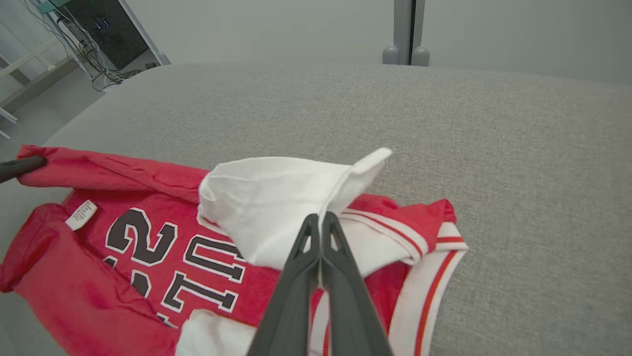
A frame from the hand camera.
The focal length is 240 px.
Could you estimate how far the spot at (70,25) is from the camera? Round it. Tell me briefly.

Along the camera's viewing axis, the spot at (70,25) is 136 cm out.

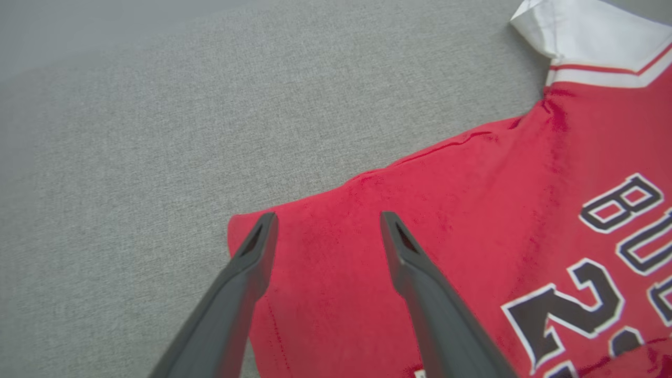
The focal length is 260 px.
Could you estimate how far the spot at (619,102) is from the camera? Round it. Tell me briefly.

Along the camera's viewing axis, the spot at (619,102) is 18 cm out.

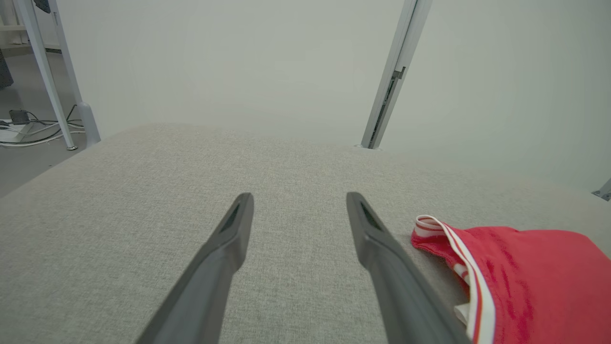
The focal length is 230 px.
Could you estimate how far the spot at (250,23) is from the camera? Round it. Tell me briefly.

Along the camera's viewing axis, the spot at (250,23) is 67 cm out.

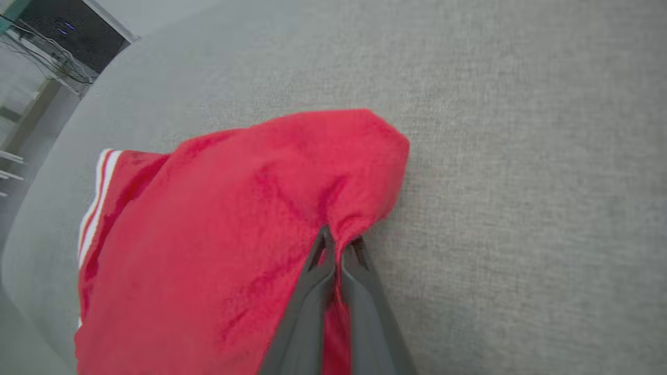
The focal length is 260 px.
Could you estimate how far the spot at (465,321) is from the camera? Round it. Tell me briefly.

Along the camera's viewing axis, the spot at (465,321) is 10 cm out.

